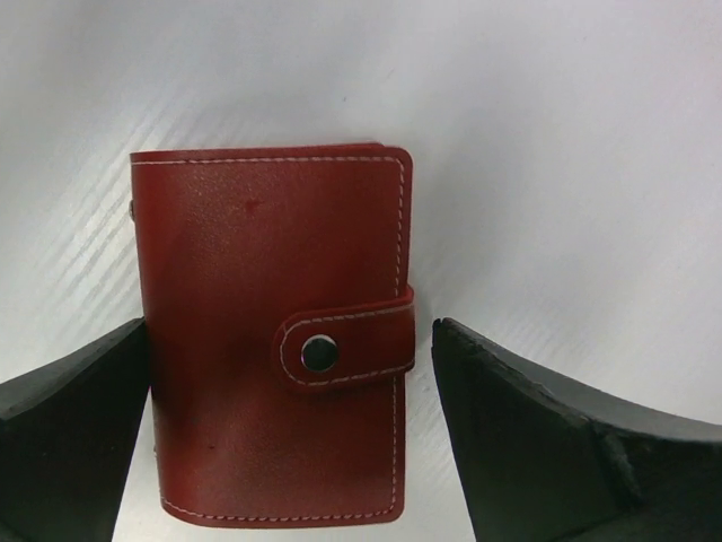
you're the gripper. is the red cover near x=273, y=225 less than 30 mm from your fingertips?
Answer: No.
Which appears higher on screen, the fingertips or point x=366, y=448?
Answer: The fingertips.
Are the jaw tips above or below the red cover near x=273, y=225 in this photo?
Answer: Below.
